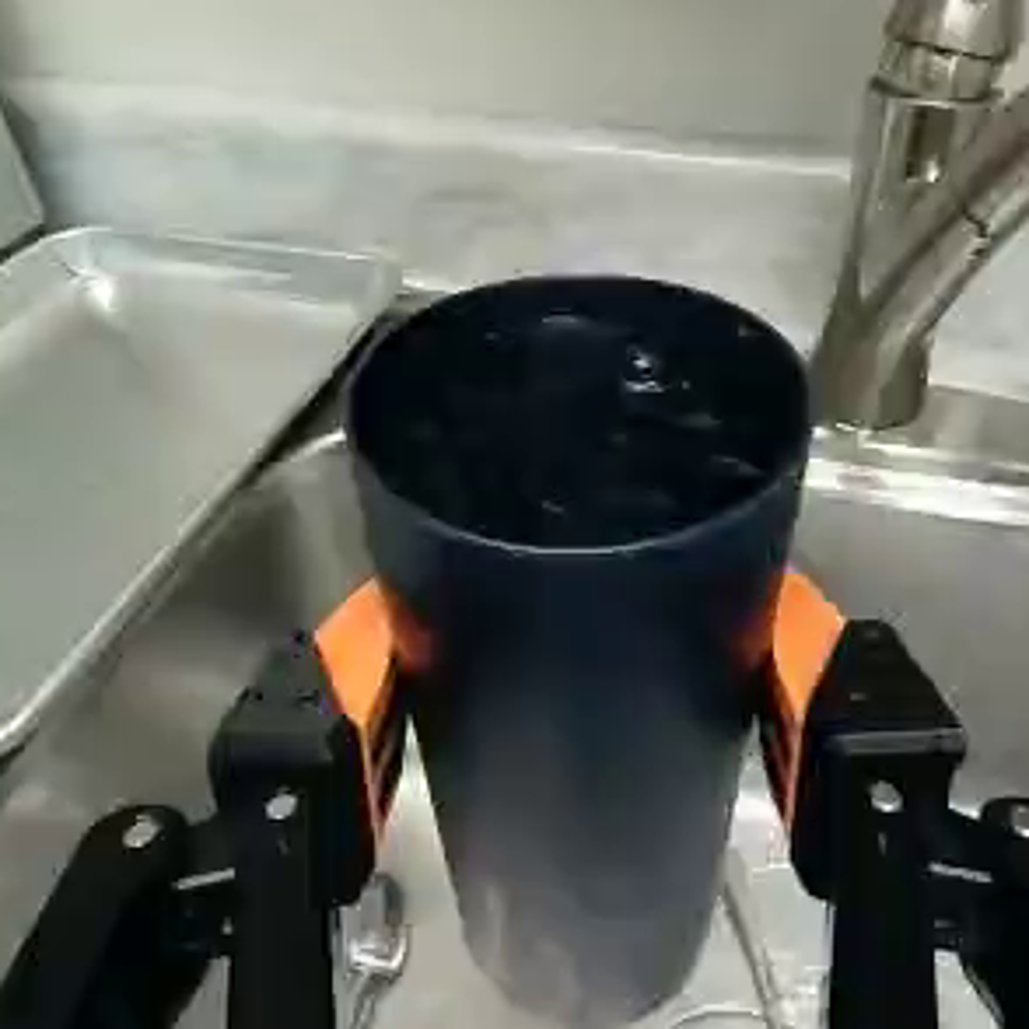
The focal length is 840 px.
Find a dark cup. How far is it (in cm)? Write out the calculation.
Location: (579, 442)
Endpoints: (577, 278), (577, 1023)
Size in pixels = 1023 − 278 = 745 px
Real size ≈ 14.7 cm
Distance = focal length × real size / size in pixels = 840 × 14.7 / 745 = 16.6 cm
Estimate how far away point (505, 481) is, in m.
0.156
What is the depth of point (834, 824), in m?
0.122
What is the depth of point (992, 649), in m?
0.395
